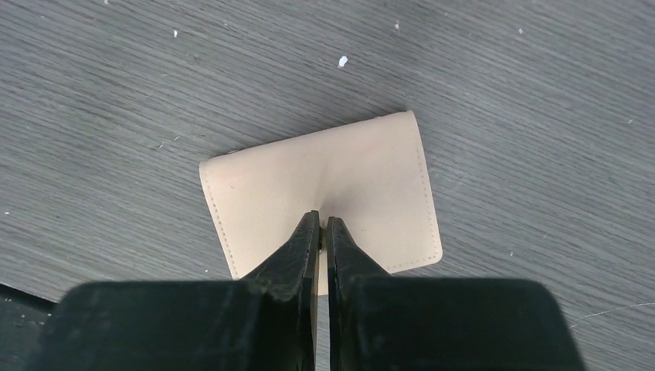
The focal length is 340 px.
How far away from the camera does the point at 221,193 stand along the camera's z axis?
6.47 inches

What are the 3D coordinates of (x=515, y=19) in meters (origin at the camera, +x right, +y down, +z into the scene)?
(0.085, -0.076, 0.150)

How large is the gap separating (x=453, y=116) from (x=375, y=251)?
0.254 feet

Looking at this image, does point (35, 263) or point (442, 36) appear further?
point (35, 263)

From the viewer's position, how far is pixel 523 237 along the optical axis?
0.579 ft

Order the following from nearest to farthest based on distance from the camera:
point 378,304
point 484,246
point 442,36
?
point 378,304
point 442,36
point 484,246

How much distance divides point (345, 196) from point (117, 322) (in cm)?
13.6

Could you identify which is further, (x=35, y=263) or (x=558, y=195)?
(x=35, y=263)

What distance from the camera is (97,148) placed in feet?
0.567

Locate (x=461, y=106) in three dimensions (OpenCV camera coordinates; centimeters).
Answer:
(6.4, -3.9, 16.1)

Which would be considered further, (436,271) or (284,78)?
(436,271)

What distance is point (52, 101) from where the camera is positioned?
168mm

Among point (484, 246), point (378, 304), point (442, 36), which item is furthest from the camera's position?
point (484, 246)

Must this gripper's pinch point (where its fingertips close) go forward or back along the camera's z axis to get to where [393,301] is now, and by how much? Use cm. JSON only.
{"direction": "back", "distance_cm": 11.7}

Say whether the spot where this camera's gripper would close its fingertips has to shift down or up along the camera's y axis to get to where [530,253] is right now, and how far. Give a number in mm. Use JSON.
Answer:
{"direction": "down", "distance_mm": 19}

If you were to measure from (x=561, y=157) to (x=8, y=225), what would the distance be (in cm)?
30.0

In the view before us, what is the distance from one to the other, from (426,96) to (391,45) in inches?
1.14

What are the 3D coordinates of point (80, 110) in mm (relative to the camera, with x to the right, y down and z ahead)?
(-127, -39, 168)

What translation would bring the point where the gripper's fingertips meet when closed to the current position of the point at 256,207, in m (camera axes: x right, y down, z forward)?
(-0.033, -0.007, 0.016)

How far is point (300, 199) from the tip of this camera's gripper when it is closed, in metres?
0.021

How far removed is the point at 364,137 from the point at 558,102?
0.313 feet

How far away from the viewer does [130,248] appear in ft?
0.615

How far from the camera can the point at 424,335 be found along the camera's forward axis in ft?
0.100

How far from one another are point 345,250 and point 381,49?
10.2cm

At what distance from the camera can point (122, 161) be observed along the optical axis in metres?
0.174

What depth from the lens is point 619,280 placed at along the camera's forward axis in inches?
7.12

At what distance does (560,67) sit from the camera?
0.155 metres
